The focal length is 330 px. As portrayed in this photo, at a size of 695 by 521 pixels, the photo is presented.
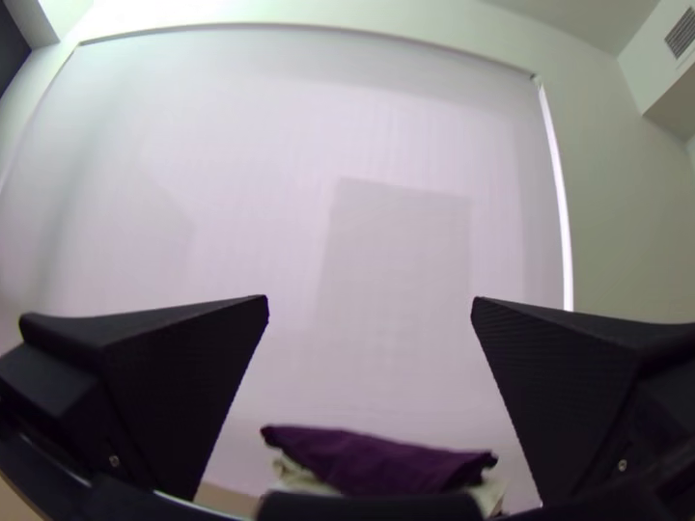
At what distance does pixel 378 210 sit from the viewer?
29.12 inches

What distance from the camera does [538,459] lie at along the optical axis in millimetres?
64

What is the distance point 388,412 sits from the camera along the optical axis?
62.3 cm

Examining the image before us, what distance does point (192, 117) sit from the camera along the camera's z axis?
2.608ft

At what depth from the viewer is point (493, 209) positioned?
29.55 inches

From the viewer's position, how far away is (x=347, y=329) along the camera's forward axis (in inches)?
26.35

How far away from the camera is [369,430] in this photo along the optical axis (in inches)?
24.01

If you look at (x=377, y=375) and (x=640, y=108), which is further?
(x=640, y=108)

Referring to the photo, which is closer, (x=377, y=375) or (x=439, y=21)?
(x=377, y=375)

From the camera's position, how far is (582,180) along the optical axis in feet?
2.572

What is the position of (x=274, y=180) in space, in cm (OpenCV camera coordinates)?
(-17.3, -18.4, 75.1)

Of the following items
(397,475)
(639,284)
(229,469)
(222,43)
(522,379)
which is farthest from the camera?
(222,43)

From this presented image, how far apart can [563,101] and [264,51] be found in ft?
3.341

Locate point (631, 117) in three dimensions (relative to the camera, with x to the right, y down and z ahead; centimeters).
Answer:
(116.1, -55.0, 88.3)

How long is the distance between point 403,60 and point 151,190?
32.24 inches

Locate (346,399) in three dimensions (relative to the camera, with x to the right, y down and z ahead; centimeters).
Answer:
(-0.7, 28.2, 62.8)

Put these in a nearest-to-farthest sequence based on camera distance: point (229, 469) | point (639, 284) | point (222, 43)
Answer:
point (229, 469) → point (639, 284) → point (222, 43)

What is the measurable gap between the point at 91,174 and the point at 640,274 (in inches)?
66.00

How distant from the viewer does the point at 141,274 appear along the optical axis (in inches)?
26.86

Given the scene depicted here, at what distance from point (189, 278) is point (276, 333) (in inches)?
9.20

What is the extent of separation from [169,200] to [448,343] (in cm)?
73.1

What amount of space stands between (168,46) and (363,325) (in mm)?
1132

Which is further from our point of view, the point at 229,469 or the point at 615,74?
the point at 615,74
